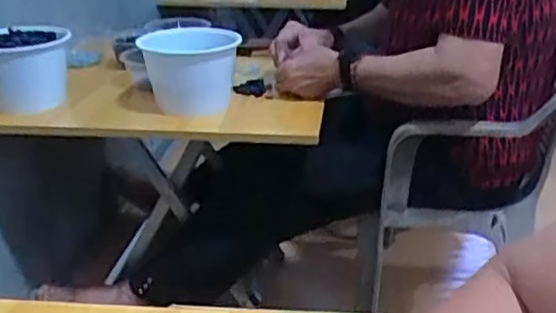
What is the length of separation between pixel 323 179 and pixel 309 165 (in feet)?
0.180

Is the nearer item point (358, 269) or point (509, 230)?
point (509, 230)

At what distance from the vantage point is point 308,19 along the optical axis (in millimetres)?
2132

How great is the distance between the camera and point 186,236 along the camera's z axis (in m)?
1.257

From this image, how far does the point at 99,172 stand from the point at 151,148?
14.5 centimetres

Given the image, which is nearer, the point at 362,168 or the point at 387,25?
the point at 362,168

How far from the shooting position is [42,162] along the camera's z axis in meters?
1.448

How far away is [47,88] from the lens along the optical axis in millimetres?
1073

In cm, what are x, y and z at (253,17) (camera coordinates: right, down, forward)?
(-7.6, -43.5, 202.7)

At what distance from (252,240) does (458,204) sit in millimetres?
417

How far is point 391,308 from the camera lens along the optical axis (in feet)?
4.854

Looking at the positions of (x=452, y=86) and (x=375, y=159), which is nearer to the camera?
(x=452, y=86)

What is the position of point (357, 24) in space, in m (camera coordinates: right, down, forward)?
(0.159, -0.261, 1.278)

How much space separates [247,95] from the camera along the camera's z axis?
3.670 ft

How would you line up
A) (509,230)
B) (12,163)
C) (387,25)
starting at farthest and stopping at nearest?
1. (12,163)
2. (387,25)
3. (509,230)

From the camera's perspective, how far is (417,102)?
1.007 meters

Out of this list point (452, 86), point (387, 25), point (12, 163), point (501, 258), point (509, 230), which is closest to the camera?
point (501, 258)

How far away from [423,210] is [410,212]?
2.4 cm

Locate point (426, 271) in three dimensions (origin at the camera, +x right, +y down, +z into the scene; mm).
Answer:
(350, 271, 1489)

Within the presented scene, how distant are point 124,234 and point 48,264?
21.5cm

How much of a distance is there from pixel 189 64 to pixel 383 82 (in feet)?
0.984

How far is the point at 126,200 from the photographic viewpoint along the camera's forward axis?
161.0 cm

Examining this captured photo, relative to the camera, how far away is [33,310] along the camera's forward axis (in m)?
0.574
